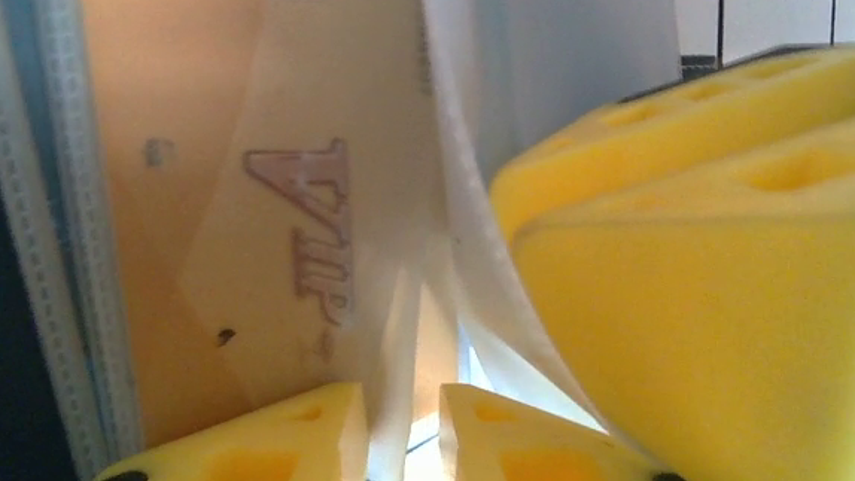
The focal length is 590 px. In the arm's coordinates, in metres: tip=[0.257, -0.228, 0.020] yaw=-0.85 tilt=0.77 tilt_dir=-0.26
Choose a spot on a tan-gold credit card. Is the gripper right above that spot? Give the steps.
Tan-gold credit card: at (252, 20)
Going straight down, the gripper lands at: (377, 398)
Error right in the picture ≈ -0.022 m
Error up in the picture ≈ 0.059 m
Picture right, in the arm's axes = (cos(yaw), sin(yaw)) = (cos(-0.85), sin(-0.85)) = (0.660, -0.751)
Picture up, in the arm's axes = (-sin(yaw), cos(yaw)) = (0.751, 0.660)
Move = error right × picture right + error up × picture up = -0.022 × (0.660, -0.751) + 0.059 × (0.751, 0.660) = (0.030, 0.055) m
Target = tip + move = (0.257, -0.228) + (0.030, 0.055) = (0.287, -0.173) m
Length of the move = √(0.030² + 0.055²) = 0.063 m
Lined up (within 0.02 m)? 0.063 ≥ 0.02, so no
